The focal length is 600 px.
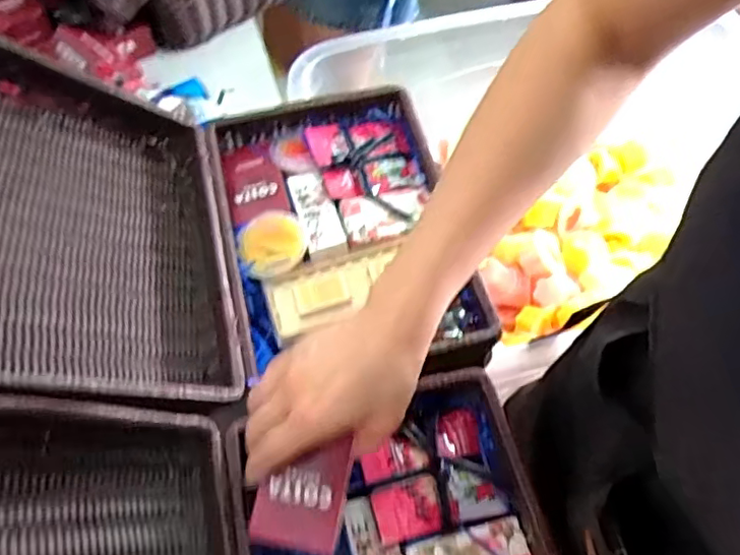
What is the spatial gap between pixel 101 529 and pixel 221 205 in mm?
283

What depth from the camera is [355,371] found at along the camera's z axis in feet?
1.15

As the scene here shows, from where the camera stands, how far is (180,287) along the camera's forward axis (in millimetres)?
540

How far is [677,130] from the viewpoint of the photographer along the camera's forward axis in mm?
976

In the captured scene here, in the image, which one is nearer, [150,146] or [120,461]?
[120,461]

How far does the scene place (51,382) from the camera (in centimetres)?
37.8

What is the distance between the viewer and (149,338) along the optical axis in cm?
49.5

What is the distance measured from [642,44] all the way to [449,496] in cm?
33.9

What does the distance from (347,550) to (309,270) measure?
0.24m

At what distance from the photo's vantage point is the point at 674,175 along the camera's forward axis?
3.328ft

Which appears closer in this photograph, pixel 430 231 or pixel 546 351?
pixel 430 231

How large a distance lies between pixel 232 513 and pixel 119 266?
0.23 m

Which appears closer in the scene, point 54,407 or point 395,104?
point 54,407

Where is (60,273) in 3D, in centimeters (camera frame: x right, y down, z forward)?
(-24.1, -0.3, 47.2)

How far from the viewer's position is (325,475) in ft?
1.31

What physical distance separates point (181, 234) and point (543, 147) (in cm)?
35.5

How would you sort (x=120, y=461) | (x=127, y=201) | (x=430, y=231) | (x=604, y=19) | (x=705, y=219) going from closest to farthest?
1. (x=705, y=219)
2. (x=604, y=19)
3. (x=430, y=231)
4. (x=120, y=461)
5. (x=127, y=201)

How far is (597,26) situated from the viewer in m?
0.31

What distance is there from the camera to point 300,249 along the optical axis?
0.56 m

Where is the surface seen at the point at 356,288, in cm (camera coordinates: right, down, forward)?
(-1.3, 1.0, 55.9)

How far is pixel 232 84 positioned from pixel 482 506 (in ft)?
2.08

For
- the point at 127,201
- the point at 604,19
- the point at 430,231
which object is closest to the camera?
the point at 604,19

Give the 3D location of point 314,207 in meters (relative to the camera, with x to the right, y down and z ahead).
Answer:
(-0.053, -0.067, 0.583)
